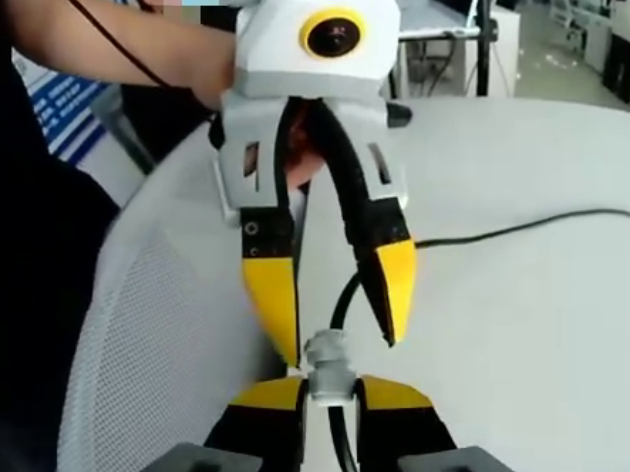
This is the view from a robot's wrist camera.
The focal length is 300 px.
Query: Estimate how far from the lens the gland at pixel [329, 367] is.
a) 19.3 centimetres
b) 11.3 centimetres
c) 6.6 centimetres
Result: b)
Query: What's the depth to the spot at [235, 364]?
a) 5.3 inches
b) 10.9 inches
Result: b)
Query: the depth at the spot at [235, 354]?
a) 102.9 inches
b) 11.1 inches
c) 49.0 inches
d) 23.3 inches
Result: b)
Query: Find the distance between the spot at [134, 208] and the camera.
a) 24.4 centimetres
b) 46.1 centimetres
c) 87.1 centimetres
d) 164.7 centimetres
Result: a)
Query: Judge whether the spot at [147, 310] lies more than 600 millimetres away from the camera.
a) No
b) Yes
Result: a)
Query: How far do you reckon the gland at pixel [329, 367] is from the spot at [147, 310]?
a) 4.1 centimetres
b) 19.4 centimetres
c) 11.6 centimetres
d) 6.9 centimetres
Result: b)
